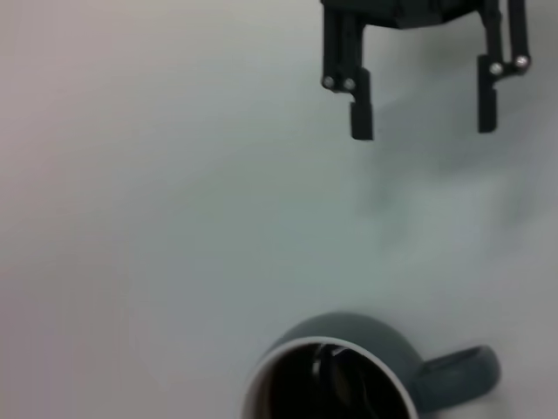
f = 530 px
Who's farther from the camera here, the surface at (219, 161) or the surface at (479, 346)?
The surface at (219, 161).
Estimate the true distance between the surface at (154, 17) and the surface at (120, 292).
About 0.195 m.
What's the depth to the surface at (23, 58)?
About 0.410 m.
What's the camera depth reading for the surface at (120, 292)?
About 0.361 m.
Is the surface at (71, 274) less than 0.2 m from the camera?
No.
